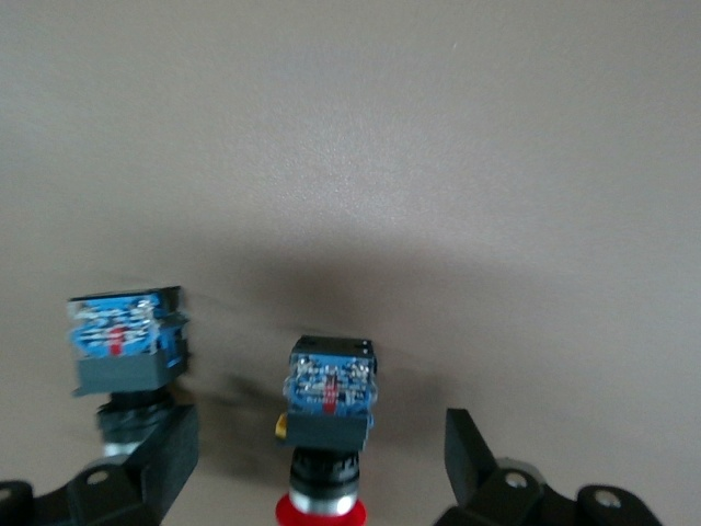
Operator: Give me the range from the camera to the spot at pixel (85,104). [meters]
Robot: About 0.185 meters.
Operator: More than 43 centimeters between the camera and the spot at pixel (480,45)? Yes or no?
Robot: no
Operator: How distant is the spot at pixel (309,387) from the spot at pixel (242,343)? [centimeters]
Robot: ~4.7 centimeters
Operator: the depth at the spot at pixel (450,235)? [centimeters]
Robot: Maybe 18.8 centimeters.
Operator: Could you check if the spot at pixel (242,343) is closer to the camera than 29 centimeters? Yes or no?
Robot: yes
